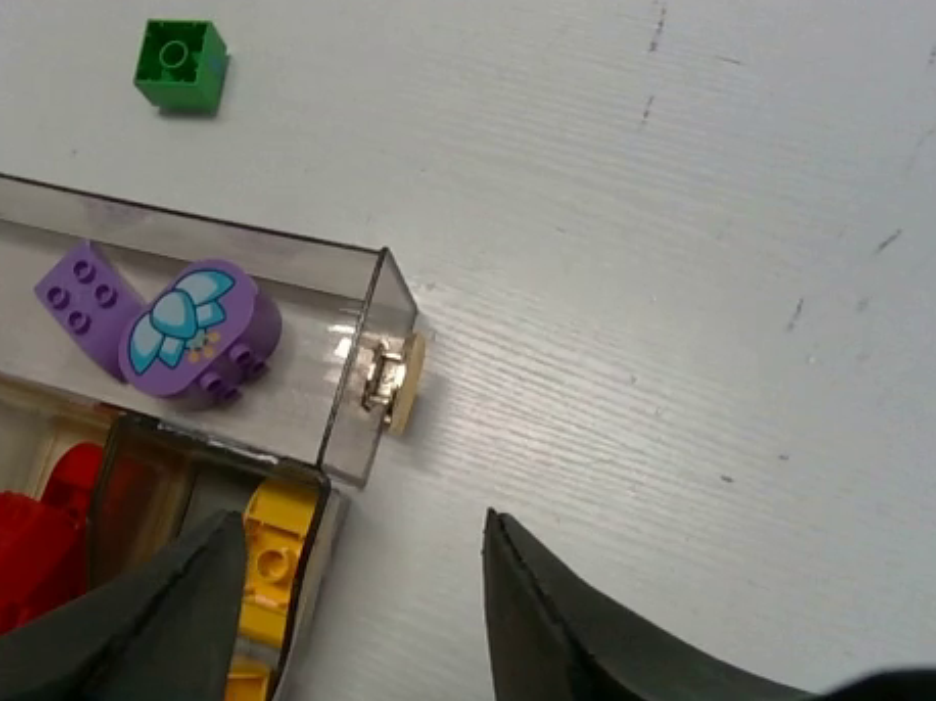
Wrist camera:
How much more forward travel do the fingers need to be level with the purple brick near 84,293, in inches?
Approximately 7.3 inches
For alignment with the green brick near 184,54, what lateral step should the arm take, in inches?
3.5 inches to the left
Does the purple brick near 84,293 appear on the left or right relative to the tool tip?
Left
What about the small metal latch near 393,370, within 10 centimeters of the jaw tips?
No
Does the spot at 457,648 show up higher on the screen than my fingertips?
No
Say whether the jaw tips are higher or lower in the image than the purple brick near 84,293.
Lower
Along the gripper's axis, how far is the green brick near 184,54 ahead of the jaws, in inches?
Approximately 10.8 inches
